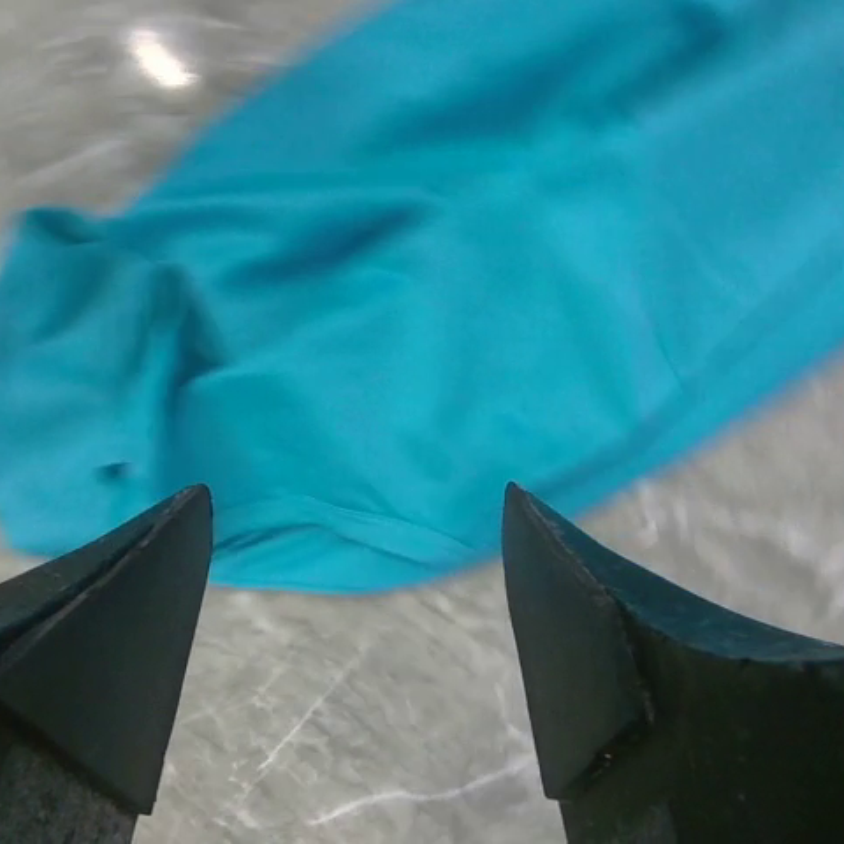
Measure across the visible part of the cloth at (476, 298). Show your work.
Physical size ≈ 22.9 cm
Opposite edges: (333, 41), (591, 505)
Size in the image = √((591 − 333)² + (505 − 41)²) = 531 px
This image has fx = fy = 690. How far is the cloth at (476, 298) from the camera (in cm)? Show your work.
Depth = focal length × physical size / size in the image = 690 × 22.9 / 531 = 29.8 cm
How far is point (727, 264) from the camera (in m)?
0.295
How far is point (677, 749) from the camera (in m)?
0.061
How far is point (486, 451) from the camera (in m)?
0.286
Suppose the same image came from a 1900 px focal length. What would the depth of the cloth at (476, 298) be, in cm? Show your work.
Depth = focal length × physical size / size in the image = 1900 × 22.9 / 531 = 81.9 cm
